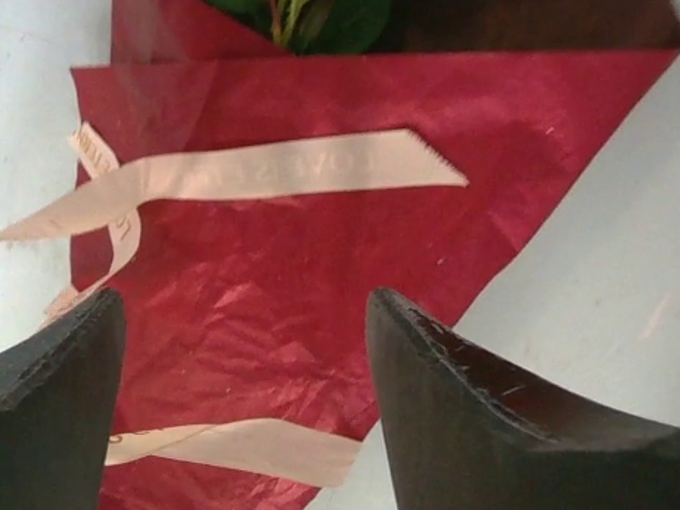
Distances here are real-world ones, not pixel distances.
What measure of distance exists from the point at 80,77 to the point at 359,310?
0.219 meters

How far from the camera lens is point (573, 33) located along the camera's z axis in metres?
0.294

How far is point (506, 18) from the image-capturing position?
0.990 ft

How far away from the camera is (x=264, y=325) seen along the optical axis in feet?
1.064

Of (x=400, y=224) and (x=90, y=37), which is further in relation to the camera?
(x=90, y=37)

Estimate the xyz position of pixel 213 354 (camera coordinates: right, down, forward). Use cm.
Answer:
(-6.9, 5.4, 34.0)

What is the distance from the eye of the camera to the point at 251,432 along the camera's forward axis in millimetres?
334

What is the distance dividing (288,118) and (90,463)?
0.211m

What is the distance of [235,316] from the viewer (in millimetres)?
329

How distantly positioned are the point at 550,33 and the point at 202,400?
0.256 m

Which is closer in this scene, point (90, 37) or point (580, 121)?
point (580, 121)

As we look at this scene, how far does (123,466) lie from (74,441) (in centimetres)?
31.6

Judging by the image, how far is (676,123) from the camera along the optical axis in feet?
0.949

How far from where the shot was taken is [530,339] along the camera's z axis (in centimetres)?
32.4

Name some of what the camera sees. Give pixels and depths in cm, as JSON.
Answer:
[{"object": "ribbon", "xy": [266, 171], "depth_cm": 30.5}]

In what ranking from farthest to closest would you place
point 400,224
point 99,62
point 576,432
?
1. point 99,62
2. point 400,224
3. point 576,432

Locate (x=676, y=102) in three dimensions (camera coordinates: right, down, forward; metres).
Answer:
(0.141, -0.065, 0.288)

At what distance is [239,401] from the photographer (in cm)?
33.8
